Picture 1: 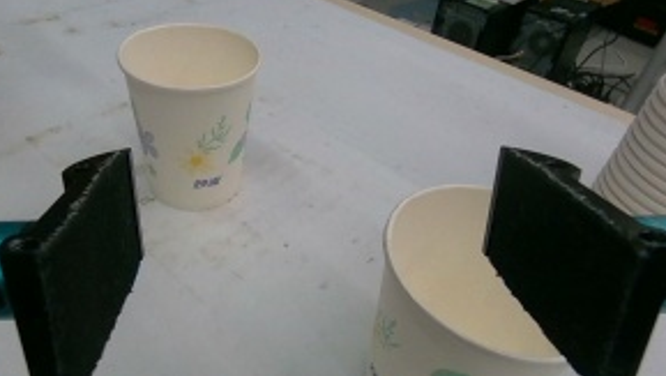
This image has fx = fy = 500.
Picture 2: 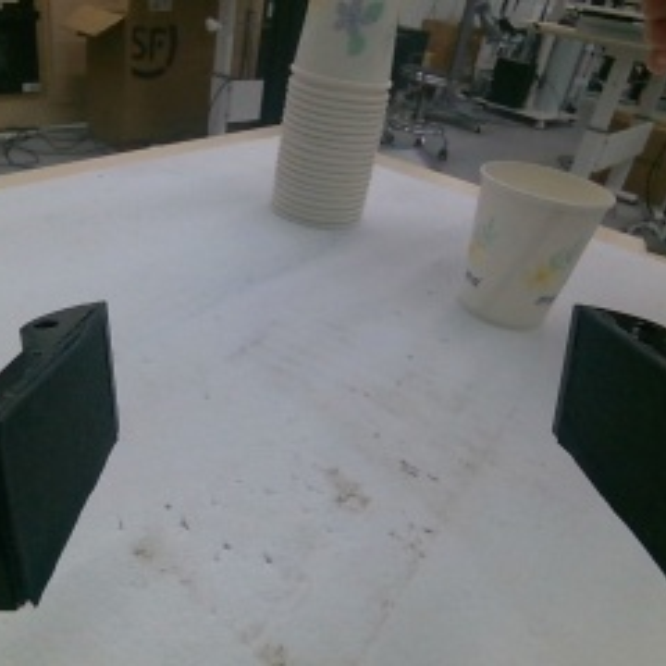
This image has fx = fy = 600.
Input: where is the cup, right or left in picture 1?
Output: Left.
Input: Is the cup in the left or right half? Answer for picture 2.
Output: Right.
